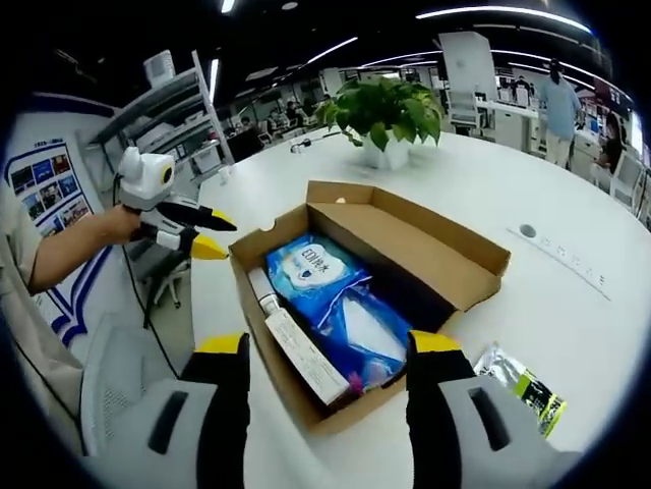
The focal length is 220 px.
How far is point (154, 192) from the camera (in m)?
0.206
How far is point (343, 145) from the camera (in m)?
0.974
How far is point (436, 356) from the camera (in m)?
0.073
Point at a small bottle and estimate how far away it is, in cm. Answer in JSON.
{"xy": [265, 294], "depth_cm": 29.6}
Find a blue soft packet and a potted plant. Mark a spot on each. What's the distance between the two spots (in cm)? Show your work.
Blue soft packet: at (310, 269), depth ≈ 29.8 cm
Potted plant: at (388, 111), depth ≈ 47.1 cm
Gap in the image plane ≈ 41.9 cm
Depth gap = 47.1 − 29.8 = 17.3 cm
Straight-line distance = √(gap in the image plane² + depth gap²) = √(41.9² + 17.3²) = 45.3 cm
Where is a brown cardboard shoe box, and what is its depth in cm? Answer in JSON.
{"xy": [432, 267], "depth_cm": 21.5}
